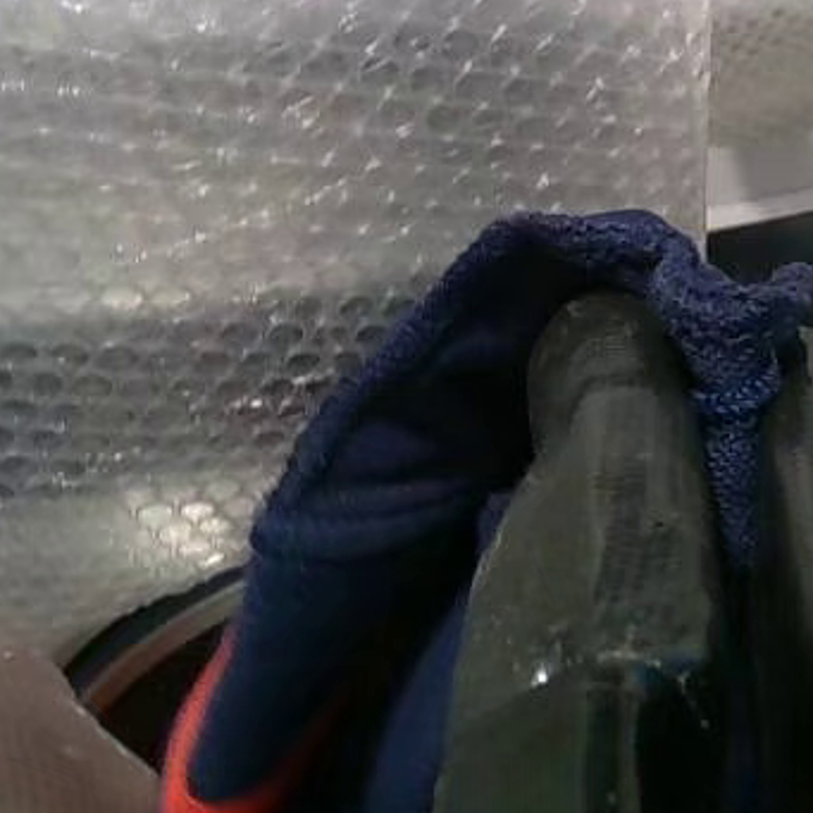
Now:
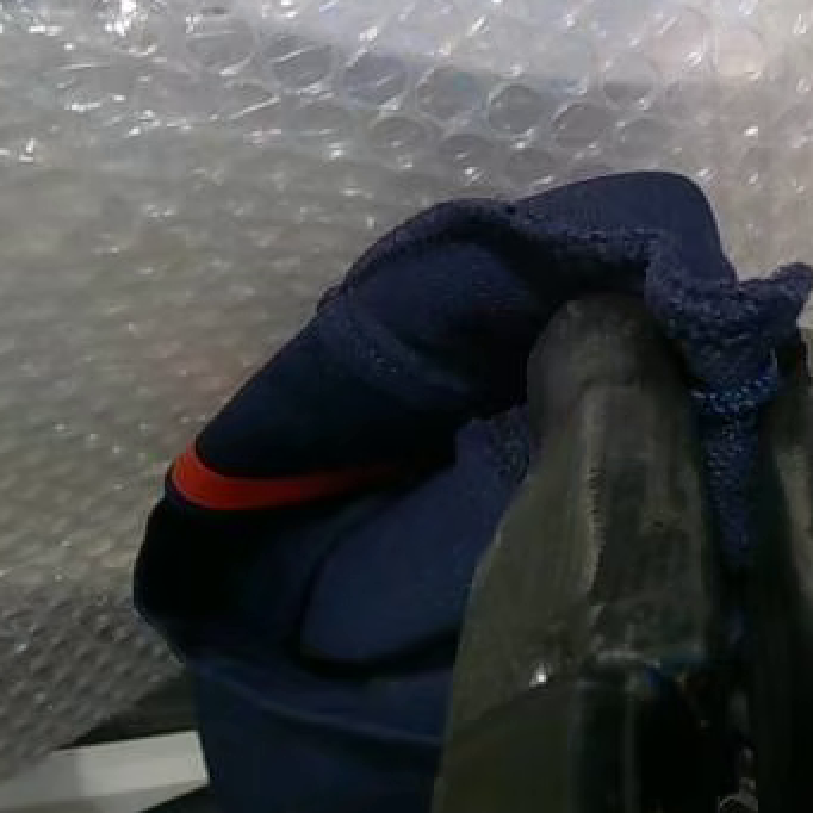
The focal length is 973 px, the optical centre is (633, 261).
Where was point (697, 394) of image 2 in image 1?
on the gripper
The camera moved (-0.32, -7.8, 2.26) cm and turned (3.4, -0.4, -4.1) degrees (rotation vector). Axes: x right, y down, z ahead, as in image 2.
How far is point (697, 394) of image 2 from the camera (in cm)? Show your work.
Same point in image 1: it moves with the camera, so can't triangulate
Estimated depth ≈ 7.3 cm
